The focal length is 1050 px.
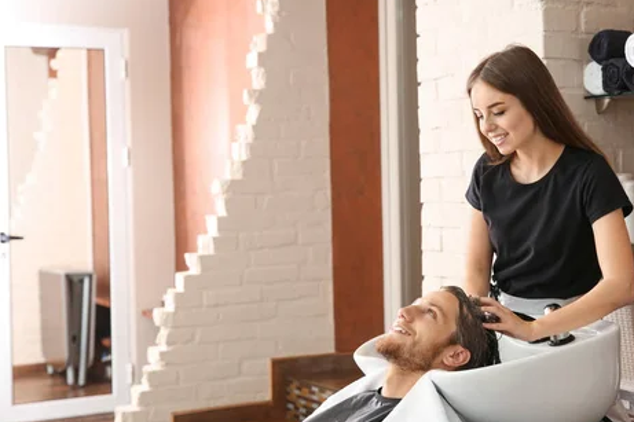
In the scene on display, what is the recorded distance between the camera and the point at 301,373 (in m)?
4.27

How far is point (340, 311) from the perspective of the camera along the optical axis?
435 centimetres

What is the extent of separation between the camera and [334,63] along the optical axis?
14.1 ft

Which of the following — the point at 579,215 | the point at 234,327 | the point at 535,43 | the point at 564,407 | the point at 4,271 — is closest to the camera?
the point at 564,407

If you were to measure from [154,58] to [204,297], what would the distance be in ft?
5.94

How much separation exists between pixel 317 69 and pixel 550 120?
2.23 m

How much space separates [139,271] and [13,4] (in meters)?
1.47

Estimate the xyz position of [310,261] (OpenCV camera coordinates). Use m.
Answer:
(-0.03, 0.21, 4.29)

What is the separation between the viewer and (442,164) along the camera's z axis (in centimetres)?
316

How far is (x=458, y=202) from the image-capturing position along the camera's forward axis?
3.10 m

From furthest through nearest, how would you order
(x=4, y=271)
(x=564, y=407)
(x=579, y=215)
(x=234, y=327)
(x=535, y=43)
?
1. (x=4, y=271)
2. (x=234, y=327)
3. (x=535, y=43)
4. (x=579, y=215)
5. (x=564, y=407)

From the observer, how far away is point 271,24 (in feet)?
13.7

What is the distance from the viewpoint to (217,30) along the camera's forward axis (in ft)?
16.1

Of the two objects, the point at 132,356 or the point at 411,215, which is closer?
the point at 411,215

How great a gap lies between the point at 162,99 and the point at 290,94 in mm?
1478

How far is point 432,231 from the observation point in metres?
3.21

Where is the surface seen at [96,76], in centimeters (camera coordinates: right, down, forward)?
(-112, -69, 537)

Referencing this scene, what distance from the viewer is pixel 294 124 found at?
13.8ft

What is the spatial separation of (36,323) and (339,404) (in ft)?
11.5

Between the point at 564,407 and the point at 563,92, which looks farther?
the point at 563,92

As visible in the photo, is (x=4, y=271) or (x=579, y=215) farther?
(x=4, y=271)

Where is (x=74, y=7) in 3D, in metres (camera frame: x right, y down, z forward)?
(-1.22, -1.03, 5.30)

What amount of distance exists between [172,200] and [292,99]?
1538 millimetres
